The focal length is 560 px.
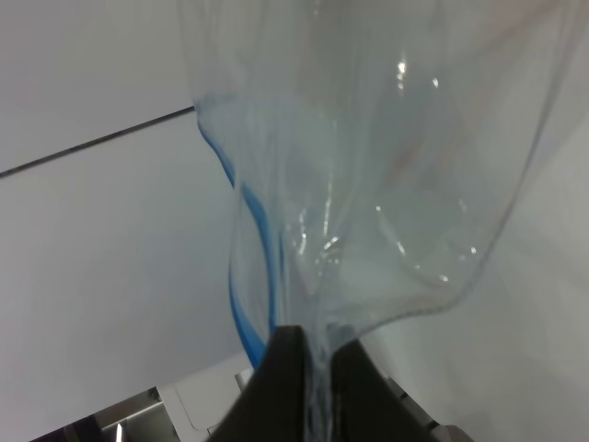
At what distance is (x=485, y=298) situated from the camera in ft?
1.041

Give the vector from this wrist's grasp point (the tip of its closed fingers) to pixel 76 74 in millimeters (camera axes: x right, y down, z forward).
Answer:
(-210, -169, 415)

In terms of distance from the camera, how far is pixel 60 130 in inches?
22.06

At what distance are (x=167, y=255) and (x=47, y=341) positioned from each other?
0.561 ft

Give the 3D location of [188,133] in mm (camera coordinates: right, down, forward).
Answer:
(-116, -94, 602)

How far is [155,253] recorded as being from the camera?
25.62 inches

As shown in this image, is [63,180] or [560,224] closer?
[560,224]

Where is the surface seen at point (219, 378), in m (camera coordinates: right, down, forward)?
(-0.184, 0.374, 1.347)

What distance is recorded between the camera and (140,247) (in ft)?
2.108

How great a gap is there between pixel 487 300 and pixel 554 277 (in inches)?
2.61

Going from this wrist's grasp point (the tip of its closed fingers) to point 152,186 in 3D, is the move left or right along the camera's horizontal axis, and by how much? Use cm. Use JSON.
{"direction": "left", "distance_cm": 16.0}

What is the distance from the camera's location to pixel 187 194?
0.630 meters

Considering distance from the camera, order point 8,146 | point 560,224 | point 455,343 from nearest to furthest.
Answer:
point 560,224, point 455,343, point 8,146

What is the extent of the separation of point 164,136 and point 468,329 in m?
0.381

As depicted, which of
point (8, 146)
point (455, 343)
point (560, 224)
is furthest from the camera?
point (8, 146)

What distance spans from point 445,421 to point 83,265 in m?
0.416

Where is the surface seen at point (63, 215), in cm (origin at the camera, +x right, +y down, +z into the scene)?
(-24.8, -0.7, 60.2)

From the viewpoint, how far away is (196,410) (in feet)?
4.469

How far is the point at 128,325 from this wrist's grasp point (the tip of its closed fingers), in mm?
610

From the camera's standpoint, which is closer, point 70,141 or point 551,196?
point 551,196

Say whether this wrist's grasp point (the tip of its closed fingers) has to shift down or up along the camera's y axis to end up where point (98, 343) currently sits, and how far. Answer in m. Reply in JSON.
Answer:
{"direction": "down", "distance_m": 0.118}

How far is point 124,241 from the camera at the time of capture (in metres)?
0.634

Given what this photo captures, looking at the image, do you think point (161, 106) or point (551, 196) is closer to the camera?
point (551, 196)

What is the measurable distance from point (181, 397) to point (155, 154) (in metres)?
0.896

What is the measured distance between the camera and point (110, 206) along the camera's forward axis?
61.2 centimetres

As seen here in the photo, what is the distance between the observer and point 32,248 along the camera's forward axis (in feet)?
1.990

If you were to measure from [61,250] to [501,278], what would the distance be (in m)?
0.486
